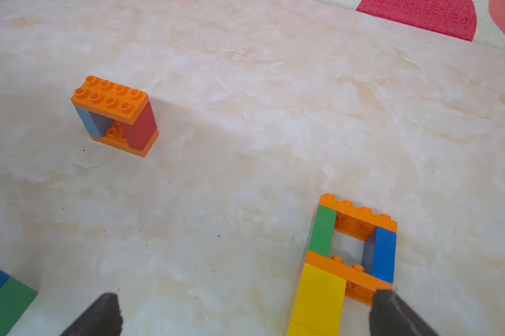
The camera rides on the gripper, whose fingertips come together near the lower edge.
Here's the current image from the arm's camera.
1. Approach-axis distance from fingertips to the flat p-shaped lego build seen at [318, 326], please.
The flat p-shaped lego build seen at [318, 326] is 2.8in ahead.
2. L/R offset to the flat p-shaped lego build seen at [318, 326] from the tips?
2.0in right, approximately.
